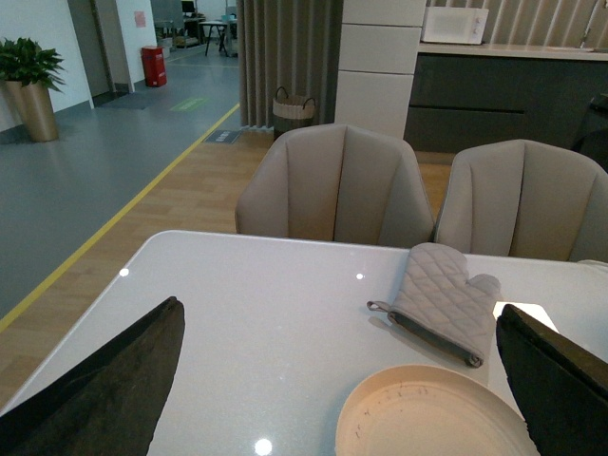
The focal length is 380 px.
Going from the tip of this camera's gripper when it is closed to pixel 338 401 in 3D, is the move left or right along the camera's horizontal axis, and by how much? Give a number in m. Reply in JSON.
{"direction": "right", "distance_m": 0.034}

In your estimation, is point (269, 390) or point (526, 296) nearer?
point (269, 390)

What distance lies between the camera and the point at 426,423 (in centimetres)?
43.0

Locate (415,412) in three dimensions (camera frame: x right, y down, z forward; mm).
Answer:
(131, 210, 441)

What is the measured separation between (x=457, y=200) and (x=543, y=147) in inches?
9.61

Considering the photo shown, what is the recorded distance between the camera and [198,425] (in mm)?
432

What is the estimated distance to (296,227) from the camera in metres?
0.97

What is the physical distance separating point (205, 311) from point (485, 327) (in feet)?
1.38

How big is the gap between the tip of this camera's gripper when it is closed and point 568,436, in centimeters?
5.5

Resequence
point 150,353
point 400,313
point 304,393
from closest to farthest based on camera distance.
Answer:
point 150,353, point 304,393, point 400,313

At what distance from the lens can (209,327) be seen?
57.4 centimetres

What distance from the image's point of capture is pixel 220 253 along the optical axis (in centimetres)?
75.9

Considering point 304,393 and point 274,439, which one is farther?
point 304,393

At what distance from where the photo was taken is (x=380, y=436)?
0.41 m

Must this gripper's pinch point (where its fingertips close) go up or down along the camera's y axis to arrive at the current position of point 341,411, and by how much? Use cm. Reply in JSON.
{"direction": "down", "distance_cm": 17.2}

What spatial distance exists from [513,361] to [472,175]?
0.84 meters

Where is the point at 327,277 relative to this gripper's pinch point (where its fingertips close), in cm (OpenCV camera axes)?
(3.4, 5.9, 58.6)

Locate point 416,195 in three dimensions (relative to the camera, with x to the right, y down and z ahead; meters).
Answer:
(0.252, -0.085, 0.846)

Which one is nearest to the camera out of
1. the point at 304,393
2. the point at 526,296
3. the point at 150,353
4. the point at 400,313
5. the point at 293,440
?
the point at 150,353

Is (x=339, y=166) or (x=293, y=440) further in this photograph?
(x=339, y=166)

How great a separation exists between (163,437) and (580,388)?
0.45m

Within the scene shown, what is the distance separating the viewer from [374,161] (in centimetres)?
88.4

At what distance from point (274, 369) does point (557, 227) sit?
75.0 centimetres

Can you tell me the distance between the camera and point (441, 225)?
0.82 metres

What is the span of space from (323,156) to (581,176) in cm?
58.2

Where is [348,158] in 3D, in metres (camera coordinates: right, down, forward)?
(0.106, -0.179, 0.903)

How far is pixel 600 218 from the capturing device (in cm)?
82.7
